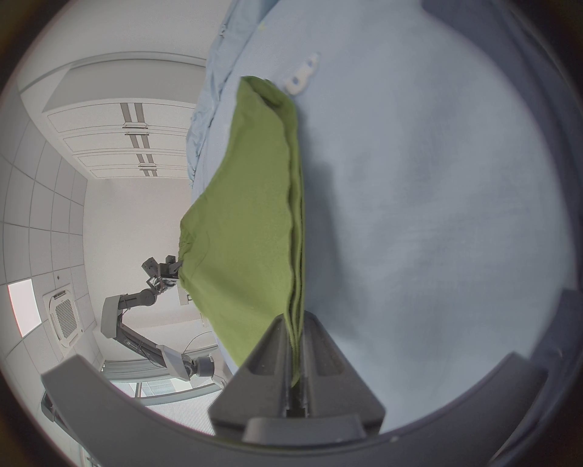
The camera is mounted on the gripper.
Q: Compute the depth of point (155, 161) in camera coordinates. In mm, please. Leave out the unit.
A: 1450
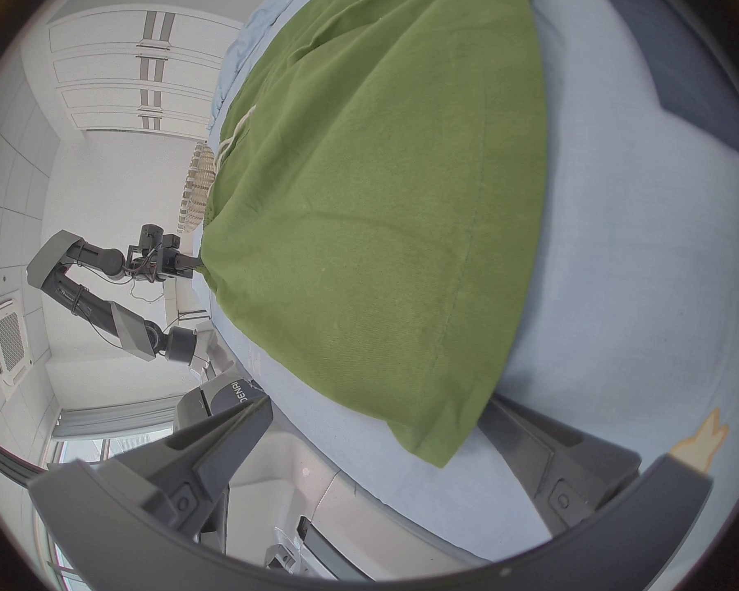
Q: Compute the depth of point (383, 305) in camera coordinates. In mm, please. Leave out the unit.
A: 97
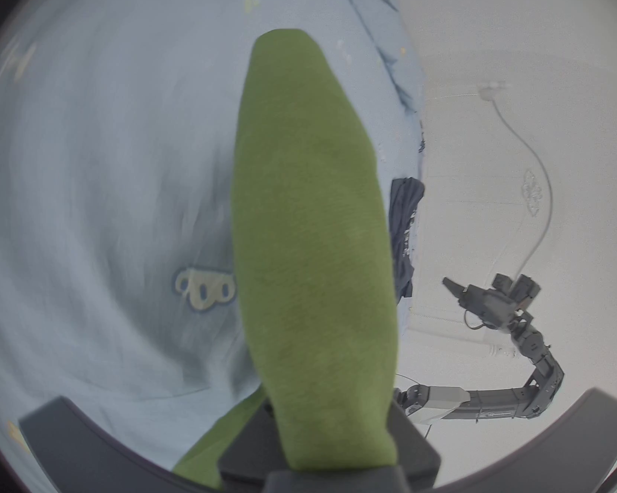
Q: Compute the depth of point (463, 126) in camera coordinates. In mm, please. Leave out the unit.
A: 705
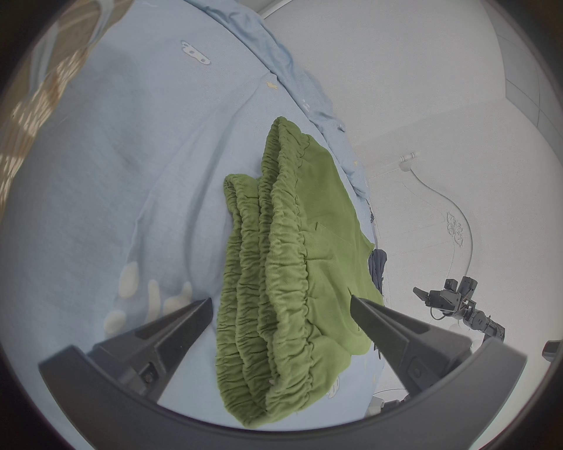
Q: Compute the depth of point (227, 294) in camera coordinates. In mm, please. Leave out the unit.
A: 78
